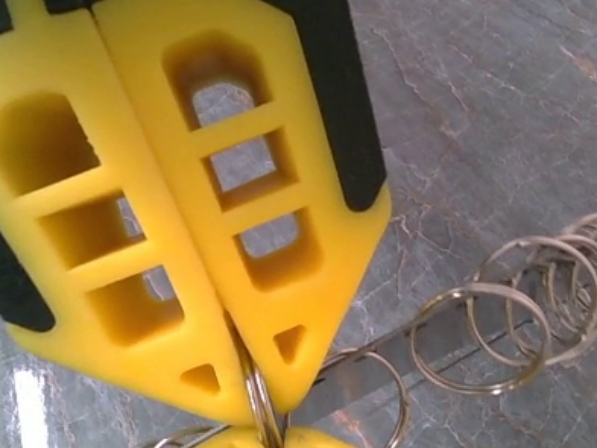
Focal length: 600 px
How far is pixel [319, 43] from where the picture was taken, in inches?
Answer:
Approximately 3 inches.
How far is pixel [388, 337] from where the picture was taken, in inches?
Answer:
Approximately 11 inches.
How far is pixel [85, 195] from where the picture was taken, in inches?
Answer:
Approximately 3 inches.
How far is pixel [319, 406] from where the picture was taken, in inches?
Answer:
Approximately 10 inches.
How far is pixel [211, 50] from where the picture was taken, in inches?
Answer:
Approximately 3 inches.
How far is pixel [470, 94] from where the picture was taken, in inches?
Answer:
Approximately 14 inches.
